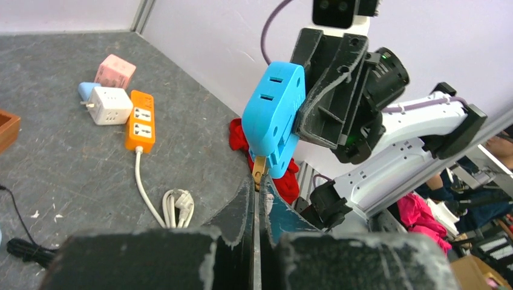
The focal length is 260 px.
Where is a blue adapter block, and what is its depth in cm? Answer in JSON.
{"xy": [276, 99], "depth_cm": 13.8}
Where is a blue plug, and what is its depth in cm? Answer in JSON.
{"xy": [86, 87], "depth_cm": 51.6}
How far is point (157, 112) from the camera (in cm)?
63.6
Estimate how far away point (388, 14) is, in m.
0.67
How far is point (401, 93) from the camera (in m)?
0.32
